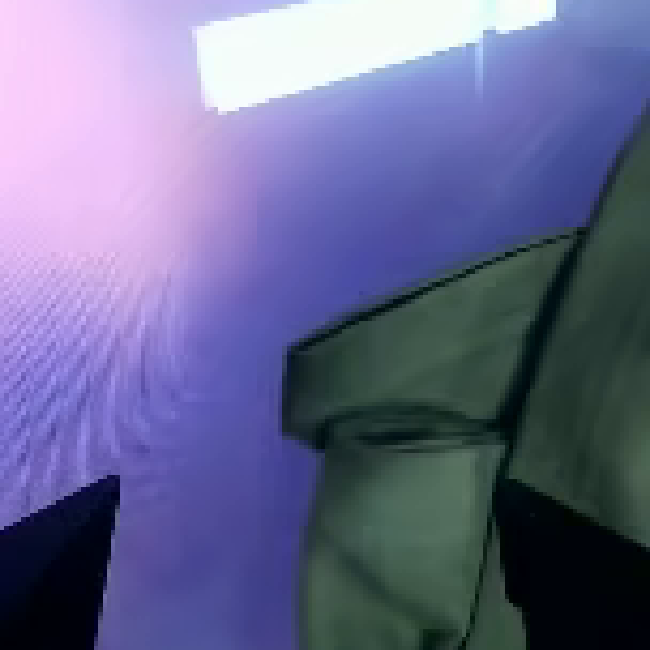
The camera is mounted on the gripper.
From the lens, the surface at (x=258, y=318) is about 21.2 cm away.
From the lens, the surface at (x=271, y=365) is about 21.8 cm away.
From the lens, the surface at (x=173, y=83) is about 18.3 cm away.
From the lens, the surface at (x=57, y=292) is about 18.0 cm away.
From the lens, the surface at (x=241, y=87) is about 19.3 cm away.
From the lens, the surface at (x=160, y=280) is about 19.3 cm away.
